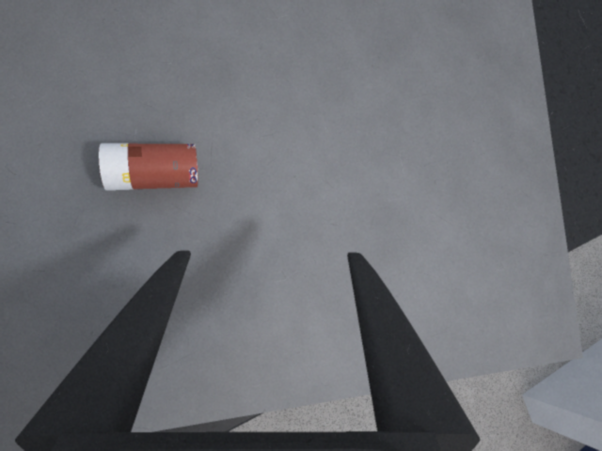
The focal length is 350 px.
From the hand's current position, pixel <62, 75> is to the left.
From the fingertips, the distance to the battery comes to 0.087 meters.
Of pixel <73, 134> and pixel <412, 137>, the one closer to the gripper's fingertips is pixel <73, 134>.
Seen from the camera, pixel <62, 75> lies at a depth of 0.206 meters.
